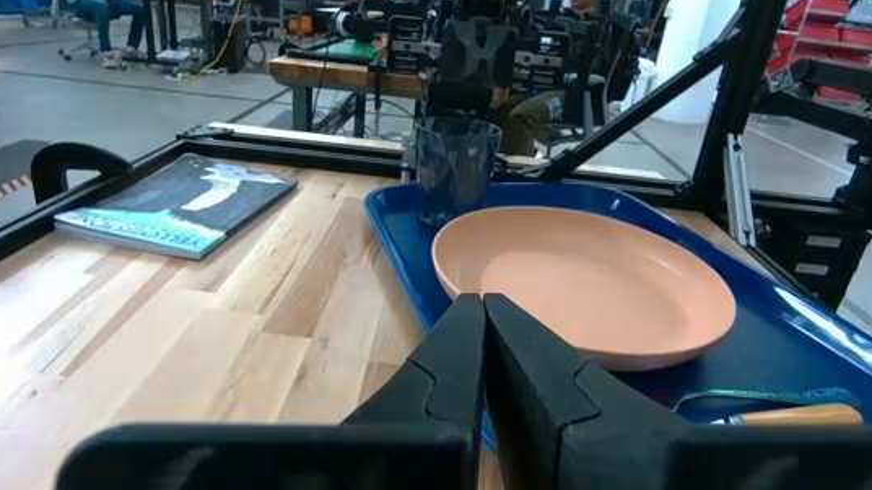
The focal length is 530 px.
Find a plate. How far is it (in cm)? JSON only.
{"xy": [623, 293], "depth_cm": 47.4}
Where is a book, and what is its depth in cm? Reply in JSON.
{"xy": [171, 217], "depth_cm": 51.9}
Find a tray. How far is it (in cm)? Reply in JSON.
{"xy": [794, 350], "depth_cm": 42.7}
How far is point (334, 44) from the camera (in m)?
1.911
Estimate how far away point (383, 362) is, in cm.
36.9
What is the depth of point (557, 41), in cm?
153.6
